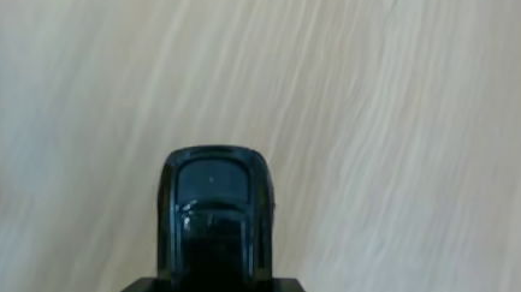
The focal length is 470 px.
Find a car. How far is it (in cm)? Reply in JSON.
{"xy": [214, 195], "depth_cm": 11.3}
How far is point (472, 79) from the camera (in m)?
0.20
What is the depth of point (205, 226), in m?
0.11
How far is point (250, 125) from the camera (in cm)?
18.9
